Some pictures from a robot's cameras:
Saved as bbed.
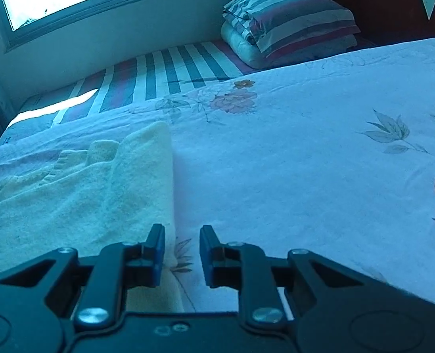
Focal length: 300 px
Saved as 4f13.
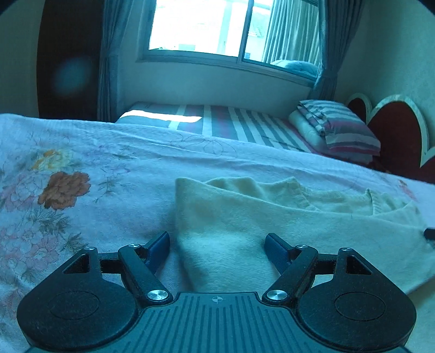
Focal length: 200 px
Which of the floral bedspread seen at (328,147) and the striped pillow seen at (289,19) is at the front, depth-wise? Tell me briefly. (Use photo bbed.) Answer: The floral bedspread.
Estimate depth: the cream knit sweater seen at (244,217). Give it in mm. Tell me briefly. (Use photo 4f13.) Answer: Close to 171 mm.
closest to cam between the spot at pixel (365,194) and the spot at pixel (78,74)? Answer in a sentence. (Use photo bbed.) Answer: That's the spot at pixel (365,194).
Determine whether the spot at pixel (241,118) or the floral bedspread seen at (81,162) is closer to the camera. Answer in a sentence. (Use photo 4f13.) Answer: The nearer one is the floral bedspread seen at (81,162).
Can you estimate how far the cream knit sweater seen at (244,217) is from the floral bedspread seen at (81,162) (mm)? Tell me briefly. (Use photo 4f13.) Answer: Just about 204 mm.
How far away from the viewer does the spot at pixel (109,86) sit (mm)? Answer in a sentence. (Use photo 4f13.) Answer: The depth is 1351 mm.
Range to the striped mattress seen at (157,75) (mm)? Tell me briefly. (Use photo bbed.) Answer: 1397 mm from the camera.
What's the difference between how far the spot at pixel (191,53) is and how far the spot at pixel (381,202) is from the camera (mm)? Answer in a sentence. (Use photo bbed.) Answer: It's 1389 mm deeper.
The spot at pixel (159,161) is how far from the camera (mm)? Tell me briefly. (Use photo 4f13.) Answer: 244 mm.
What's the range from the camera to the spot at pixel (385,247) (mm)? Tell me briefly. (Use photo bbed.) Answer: Estimated at 171 mm.
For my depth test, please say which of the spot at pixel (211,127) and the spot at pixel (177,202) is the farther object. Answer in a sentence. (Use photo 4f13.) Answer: The spot at pixel (211,127) sits farther back.
